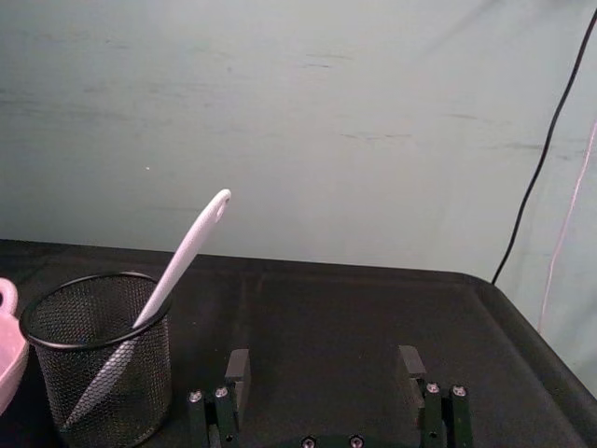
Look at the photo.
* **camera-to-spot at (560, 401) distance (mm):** 333
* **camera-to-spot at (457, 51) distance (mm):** 698
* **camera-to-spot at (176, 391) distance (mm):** 318
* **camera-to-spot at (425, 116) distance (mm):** 746
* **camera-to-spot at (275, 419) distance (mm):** 299
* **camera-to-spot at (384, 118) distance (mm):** 750
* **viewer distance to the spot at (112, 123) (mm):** 762
